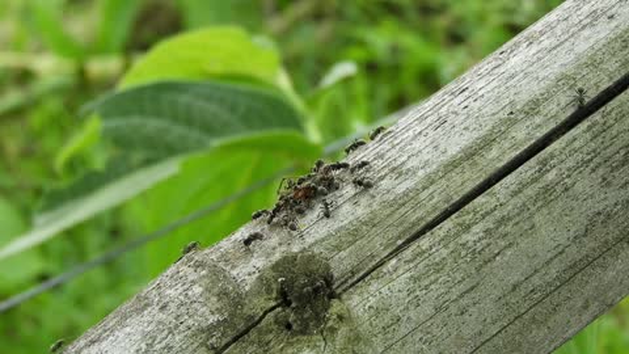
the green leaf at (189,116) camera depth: 59.4 cm.
